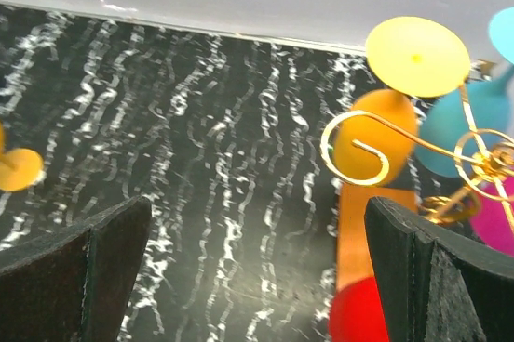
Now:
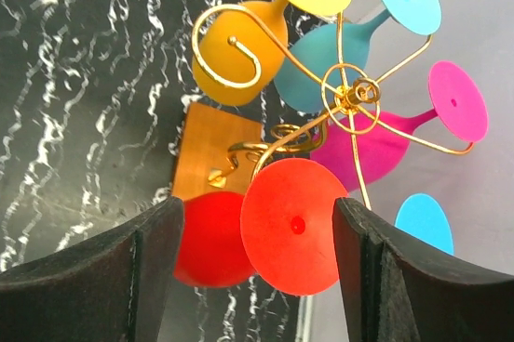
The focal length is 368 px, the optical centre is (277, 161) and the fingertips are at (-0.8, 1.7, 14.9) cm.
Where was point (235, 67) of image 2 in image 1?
[363, 164]
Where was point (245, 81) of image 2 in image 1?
[374, 175]
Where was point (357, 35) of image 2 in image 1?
[489, 92]
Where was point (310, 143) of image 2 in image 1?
[465, 212]
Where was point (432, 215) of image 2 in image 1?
out of view
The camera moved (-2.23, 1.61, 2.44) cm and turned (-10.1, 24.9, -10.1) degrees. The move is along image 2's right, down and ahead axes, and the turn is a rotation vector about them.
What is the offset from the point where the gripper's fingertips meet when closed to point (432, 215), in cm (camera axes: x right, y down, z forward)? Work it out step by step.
In image 1: out of view, so can't triangulate
Depth ~ 27.6 cm
Right of the camera = (x - centre x) * depth / focal length = (432 - 277) * 27.6 / 368 = 11.6 cm
Down from the camera = (y - centre y) * depth / focal length = (215 - 161) * 27.6 / 368 = 4.0 cm
From the fingertips = (right, down, depth) - fingertips = (11.6, 4.0, 27.6) - (-0.8, 1.7, 14.9) = (12.4, 2.3, 12.7) cm
Between the fingers? no
